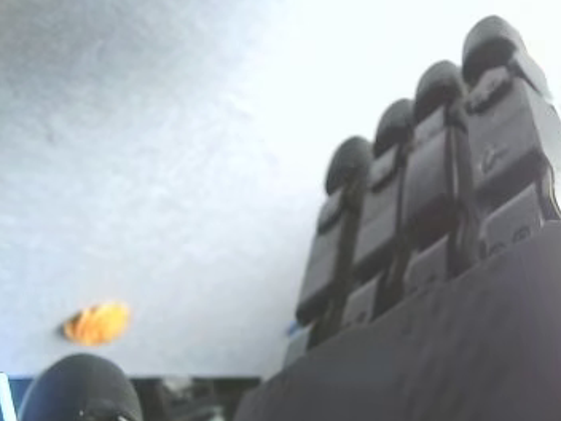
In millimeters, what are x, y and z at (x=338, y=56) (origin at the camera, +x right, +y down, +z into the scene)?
(30, -79, 272)

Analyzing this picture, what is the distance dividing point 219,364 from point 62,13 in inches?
18.62

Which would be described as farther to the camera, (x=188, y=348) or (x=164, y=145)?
(x=188, y=348)

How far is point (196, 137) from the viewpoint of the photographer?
0.278 meters

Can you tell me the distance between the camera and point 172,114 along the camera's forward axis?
0.259 metres

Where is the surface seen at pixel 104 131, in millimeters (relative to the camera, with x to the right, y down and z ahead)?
(-78, -35, 251)

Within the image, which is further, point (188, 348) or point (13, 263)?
point (188, 348)

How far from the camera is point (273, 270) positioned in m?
0.451

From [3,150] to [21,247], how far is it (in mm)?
76

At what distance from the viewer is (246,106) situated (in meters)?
0.273

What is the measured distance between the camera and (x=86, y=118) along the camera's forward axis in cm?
24.0

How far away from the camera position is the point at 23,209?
271 millimetres

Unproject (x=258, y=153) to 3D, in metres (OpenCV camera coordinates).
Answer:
(-0.012, -0.032, 0.308)

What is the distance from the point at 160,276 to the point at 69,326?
7.0 cm

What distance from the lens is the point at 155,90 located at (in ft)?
0.798

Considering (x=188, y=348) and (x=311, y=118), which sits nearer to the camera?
(x=311, y=118)

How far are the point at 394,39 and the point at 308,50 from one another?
0.053 metres

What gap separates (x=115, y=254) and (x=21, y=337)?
0.324 ft

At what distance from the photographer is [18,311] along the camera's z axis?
13.54 inches

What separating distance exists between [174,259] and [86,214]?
86mm

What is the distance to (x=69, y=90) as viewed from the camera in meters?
0.226
